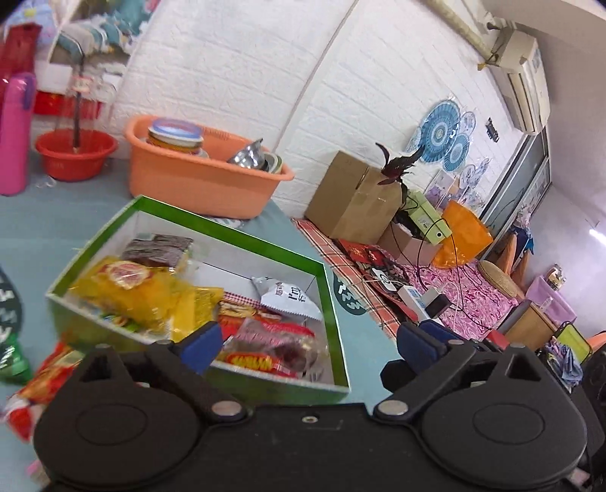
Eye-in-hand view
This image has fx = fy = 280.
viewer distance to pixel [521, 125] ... 123.7 centimetres
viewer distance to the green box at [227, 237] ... 36.4 centimetres
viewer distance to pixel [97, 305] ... 18.8 centimetres
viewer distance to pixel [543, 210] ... 262.8 centimetres
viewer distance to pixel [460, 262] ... 122.8 centimetres
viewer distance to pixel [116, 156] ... 50.3 centimetres
